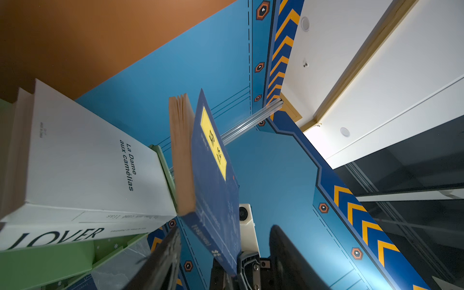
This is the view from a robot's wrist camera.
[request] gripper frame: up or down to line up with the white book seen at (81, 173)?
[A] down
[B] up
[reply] [A] down
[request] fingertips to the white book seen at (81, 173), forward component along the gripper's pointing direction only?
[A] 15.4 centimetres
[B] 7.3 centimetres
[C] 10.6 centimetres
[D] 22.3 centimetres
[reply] [C] 10.6 centimetres
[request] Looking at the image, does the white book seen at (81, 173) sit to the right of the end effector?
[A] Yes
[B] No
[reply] [B] No
